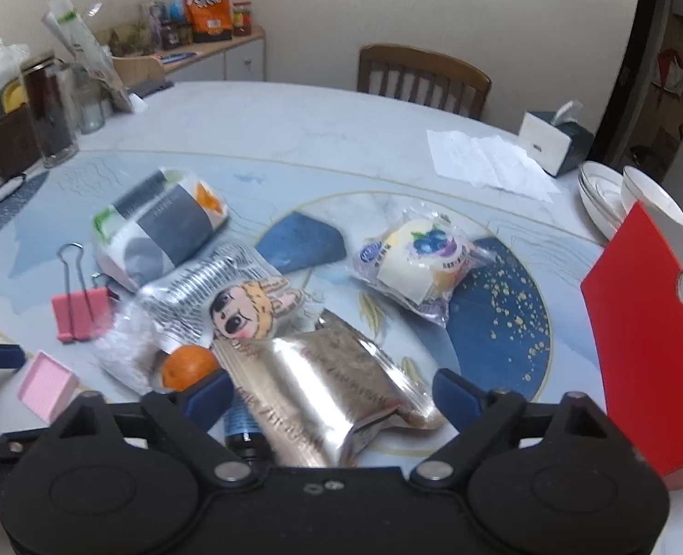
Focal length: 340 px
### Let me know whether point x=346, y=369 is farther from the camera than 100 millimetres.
Yes.

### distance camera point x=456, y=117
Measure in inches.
21.4 inches.

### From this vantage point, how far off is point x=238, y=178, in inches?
13.3 inches.

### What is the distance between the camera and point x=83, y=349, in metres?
0.187 metres.

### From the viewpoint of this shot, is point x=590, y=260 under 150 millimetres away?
No.

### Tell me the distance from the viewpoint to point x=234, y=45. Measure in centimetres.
85.0 centimetres.

